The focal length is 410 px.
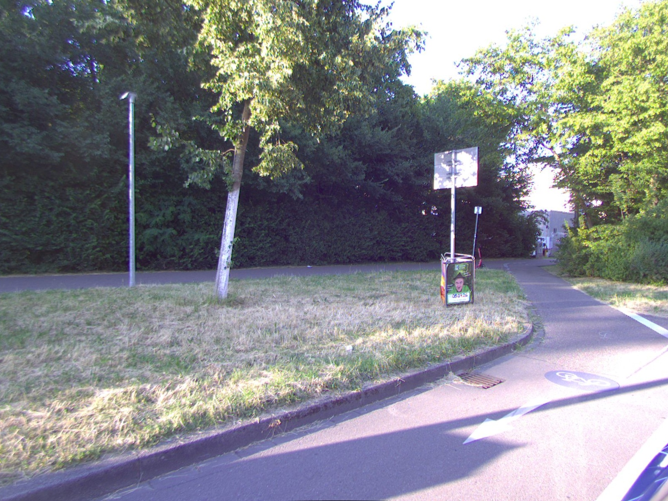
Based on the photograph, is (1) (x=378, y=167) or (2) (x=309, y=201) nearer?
(2) (x=309, y=201)

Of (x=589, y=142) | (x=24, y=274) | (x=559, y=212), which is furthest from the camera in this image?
(x=559, y=212)

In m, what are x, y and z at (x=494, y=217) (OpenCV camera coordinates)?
(11.73, -2.30, 30.07)

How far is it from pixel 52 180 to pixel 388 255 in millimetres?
15838

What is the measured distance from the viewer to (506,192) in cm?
2820

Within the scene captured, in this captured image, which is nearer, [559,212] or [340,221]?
[340,221]

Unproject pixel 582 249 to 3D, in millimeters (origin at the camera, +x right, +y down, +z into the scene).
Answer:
(10206, -65, 16862)

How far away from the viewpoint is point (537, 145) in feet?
68.8

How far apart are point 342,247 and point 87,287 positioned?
41.3 ft

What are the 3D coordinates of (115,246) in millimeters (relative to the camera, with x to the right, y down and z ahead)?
(-7394, -140, 14117)

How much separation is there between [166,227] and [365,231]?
9855 mm

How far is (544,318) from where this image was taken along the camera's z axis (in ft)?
26.1

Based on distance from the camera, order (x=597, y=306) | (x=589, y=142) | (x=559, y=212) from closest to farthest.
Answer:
(x=597, y=306)
(x=589, y=142)
(x=559, y=212)

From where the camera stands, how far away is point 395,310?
7.72 meters

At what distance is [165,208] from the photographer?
1496 centimetres

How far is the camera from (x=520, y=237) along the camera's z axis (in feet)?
108

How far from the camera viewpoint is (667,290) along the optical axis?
11528 mm

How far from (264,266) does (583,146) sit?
52.9 ft

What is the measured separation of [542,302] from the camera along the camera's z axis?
9802mm

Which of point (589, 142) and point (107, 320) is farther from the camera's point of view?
point (589, 142)

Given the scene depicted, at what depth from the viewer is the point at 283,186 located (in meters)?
15.7

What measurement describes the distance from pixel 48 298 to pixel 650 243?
17.1 m

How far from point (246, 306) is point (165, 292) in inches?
89.7
